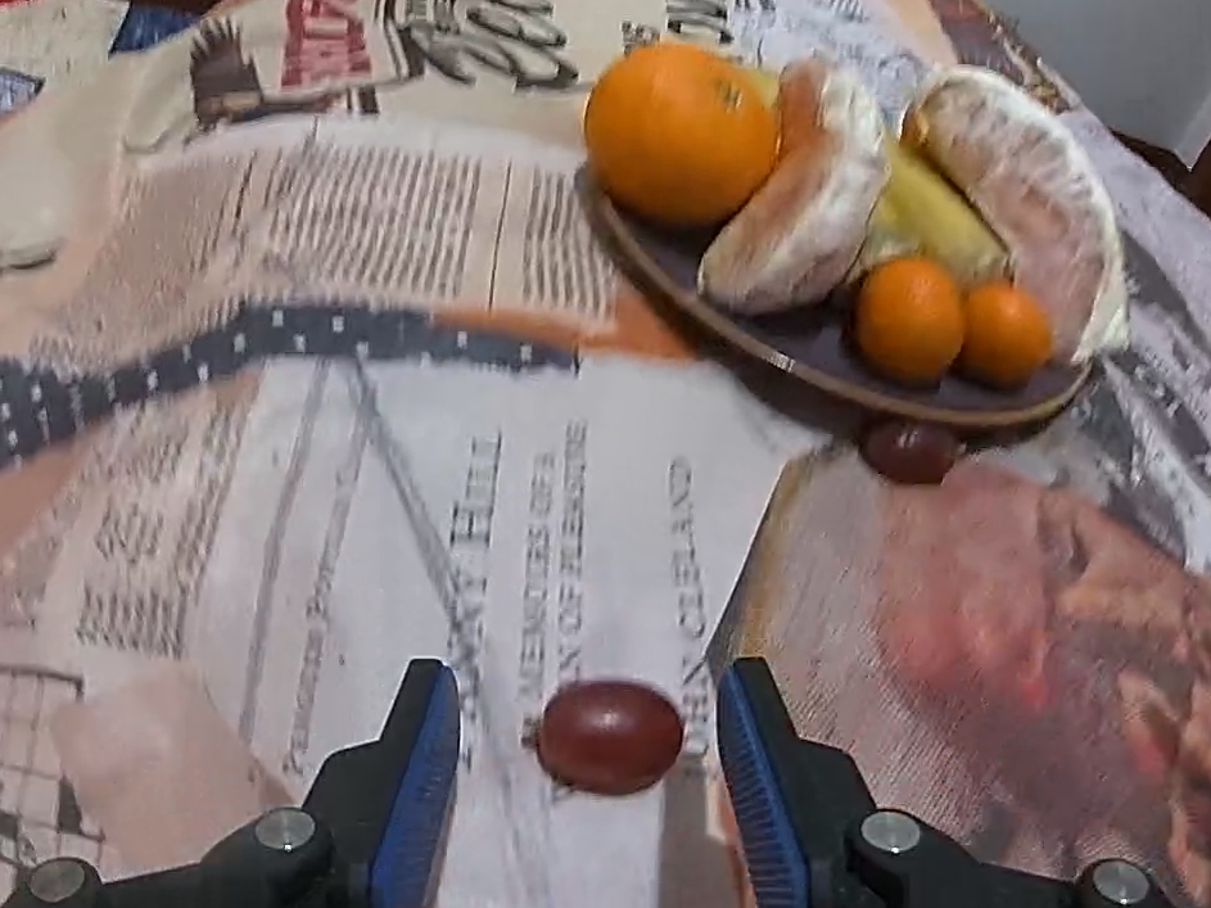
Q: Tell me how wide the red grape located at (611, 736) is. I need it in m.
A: About 0.028 metres.
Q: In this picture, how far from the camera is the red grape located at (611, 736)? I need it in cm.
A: About 13.7 centimetres.
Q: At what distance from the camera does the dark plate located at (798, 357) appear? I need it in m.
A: About 0.219 metres.
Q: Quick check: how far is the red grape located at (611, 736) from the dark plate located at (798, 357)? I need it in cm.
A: About 12.8 centimetres.
